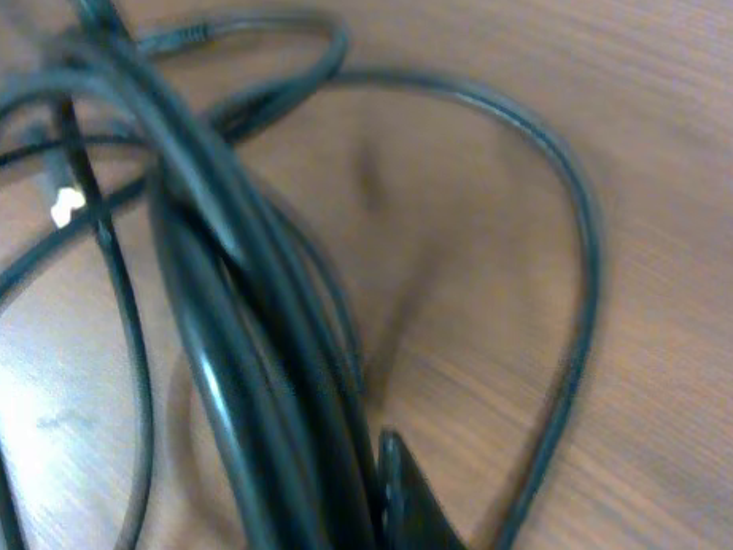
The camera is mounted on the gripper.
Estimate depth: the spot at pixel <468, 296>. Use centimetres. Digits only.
18.6
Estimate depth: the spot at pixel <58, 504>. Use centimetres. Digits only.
17.4
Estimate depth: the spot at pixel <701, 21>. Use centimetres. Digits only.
21.8
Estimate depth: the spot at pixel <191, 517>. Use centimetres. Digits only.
16.8
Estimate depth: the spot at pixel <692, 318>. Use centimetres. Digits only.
17.5
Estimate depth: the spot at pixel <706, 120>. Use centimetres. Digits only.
20.1
